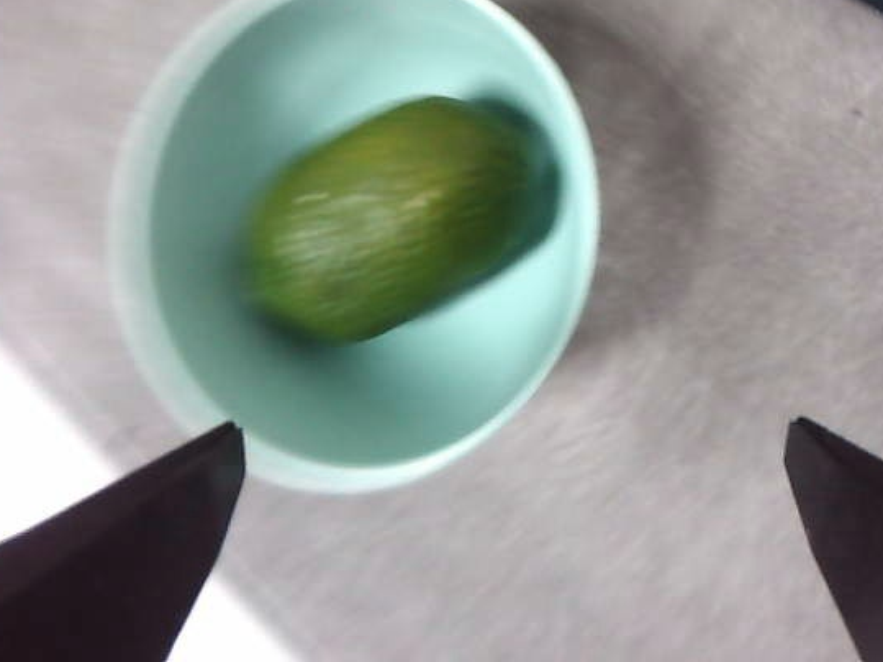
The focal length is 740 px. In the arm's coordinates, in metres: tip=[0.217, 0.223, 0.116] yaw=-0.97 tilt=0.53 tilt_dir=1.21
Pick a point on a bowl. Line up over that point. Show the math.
Bowl: at (325, 46)
Going straight down, the gripper lands at: (618, 389)
Offset right in the picture ≈ -0.073 m
Offset up in the picture ≈ 0.092 m
Picture right, in the arm's axes = (cos(yaw), sin(yaw)) = (cos(-0.97), sin(-0.97)) = (0.565, -0.825)
Picture up, in the arm's axes = (-sin(yaw), cos(yaw)) = (0.825, 0.565)
Move = offset right × picture right + offset up × picture up = -0.073 × (0.565, -0.825) + 0.092 × (0.825, 0.565) = (0.035, 0.112) m
New position = tip + move = (0.217, 0.223) + (0.035, 0.112) = (0.252, 0.335) m
Distance to move = √(0.035² + 0.112²) = 0.117 m
Lined up before the move (within 0.02 m)? 0.117 ≥ 0.02, so no
